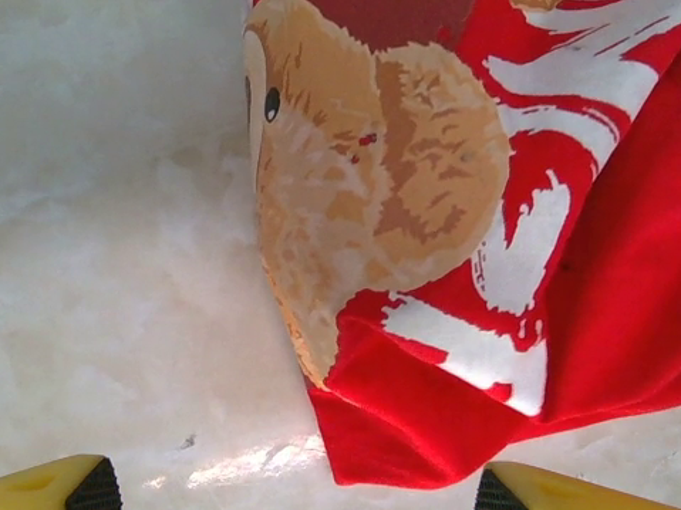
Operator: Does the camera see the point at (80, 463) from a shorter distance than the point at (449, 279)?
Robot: yes
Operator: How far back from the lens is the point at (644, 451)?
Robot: 0.224 metres
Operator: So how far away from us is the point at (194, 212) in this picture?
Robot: 0.188 metres
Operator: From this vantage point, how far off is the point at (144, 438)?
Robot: 0.192 metres
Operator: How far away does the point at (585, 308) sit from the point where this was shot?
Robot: 0.141 metres
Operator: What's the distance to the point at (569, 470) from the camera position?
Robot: 0.220 metres
